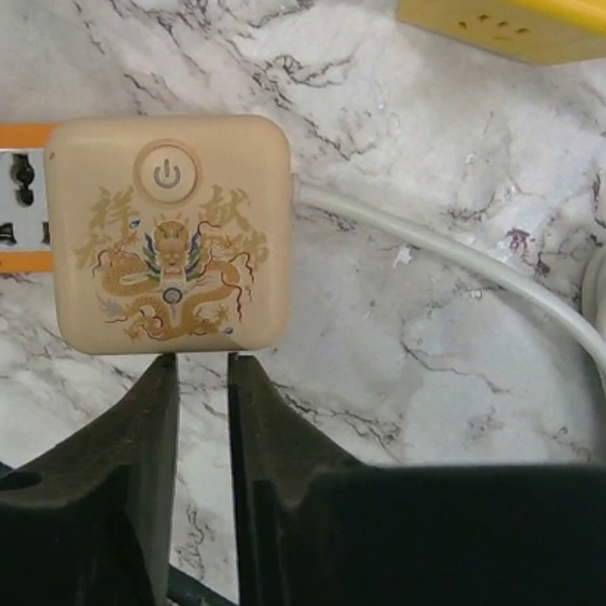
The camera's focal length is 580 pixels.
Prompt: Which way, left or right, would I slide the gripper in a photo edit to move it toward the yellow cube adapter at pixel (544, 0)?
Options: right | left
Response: right

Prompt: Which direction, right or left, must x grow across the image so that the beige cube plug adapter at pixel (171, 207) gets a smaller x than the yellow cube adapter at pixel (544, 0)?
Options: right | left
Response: right

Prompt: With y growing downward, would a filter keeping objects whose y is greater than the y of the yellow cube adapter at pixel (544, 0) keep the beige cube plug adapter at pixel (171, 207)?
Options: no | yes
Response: yes

